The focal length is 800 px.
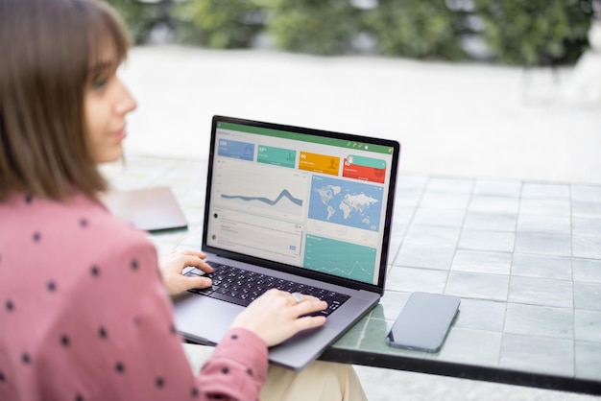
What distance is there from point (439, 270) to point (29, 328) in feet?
3.21

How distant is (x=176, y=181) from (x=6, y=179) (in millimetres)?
1322

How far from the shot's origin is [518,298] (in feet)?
5.14

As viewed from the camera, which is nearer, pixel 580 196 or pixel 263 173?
pixel 263 173

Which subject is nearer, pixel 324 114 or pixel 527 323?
pixel 527 323

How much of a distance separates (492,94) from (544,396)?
4.58 metres

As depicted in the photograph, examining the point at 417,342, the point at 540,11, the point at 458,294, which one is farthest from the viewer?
the point at 540,11

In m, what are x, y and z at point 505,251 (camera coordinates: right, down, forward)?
(0.47, 0.12, 1.82)

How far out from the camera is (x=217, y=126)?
1689mm

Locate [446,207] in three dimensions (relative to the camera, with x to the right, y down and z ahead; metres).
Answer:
(0.39, 0.02, 2.10)

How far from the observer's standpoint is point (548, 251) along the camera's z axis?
1.81 m

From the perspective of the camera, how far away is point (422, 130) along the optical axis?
5809mm

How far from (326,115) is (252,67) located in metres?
2.03

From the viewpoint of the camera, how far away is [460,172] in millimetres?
4883

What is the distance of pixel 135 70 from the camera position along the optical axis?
7.83 meters

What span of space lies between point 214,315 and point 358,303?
0.27 metres

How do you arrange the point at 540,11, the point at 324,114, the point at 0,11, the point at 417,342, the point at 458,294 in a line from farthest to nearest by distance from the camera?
the point at 540,11 → the point at 324,114 → the point at 458,294 → the point at 417,342 → the point at 0,11

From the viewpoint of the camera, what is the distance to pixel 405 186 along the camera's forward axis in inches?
90.5

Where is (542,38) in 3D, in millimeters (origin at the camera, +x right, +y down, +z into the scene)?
(2284, -1524, 7508)

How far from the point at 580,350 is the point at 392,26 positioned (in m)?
7.19

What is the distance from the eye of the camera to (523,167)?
4957 mm

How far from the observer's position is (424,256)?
1.80 metres

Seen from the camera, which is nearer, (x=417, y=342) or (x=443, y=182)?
(x=417, y=342)
